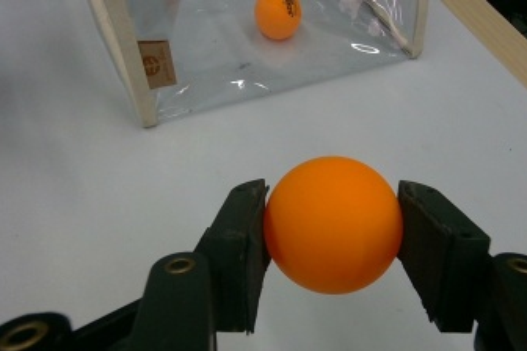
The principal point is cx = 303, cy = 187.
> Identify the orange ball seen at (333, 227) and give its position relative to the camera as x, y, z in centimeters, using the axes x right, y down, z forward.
(0.6, 0.9, 7.3)
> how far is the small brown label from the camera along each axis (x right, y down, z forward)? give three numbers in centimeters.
(-9.1, -8.5, 20.9)
